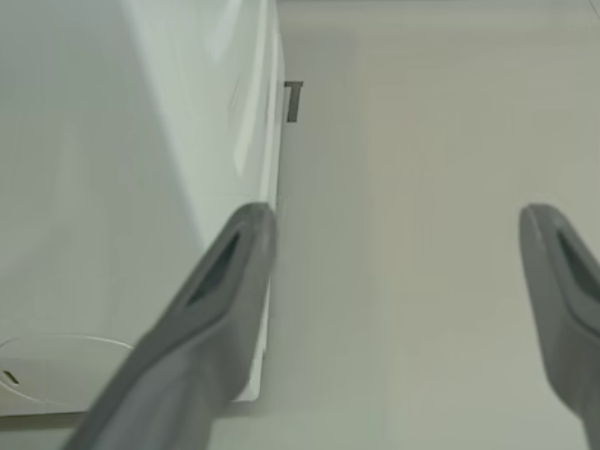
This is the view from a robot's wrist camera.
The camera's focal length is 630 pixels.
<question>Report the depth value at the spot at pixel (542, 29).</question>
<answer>77.6 centimeters</answer>
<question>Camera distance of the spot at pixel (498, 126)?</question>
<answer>65.7 centimeters</answer>
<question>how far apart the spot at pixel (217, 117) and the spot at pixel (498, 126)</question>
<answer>41.2 centimeters</answer>
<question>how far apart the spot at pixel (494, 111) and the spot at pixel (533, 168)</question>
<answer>9.4 centimeters</answer>
